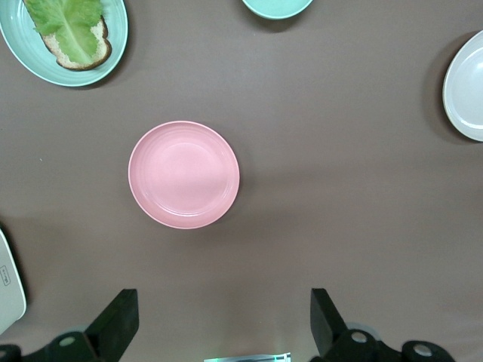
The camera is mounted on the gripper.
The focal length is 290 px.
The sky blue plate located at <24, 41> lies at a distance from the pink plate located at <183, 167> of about 32.6 centimeters.
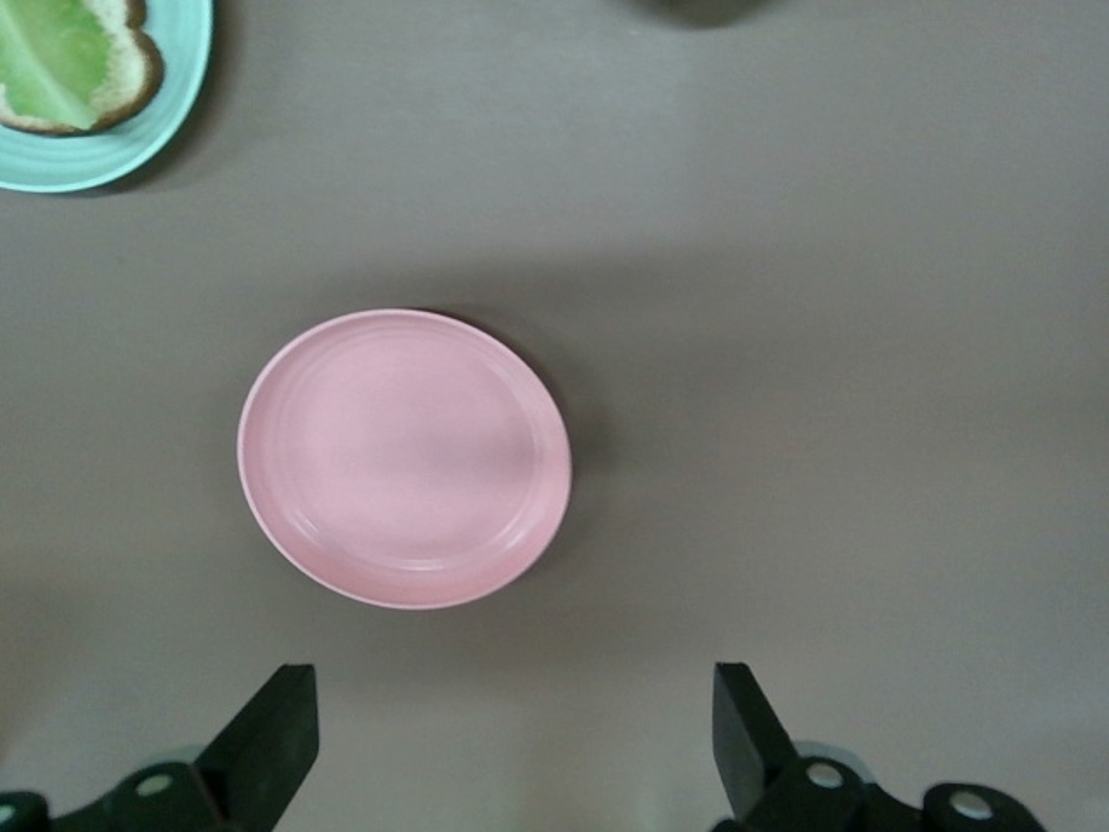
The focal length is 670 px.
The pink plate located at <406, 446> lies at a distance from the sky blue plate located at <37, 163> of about 24.1 centimeters.
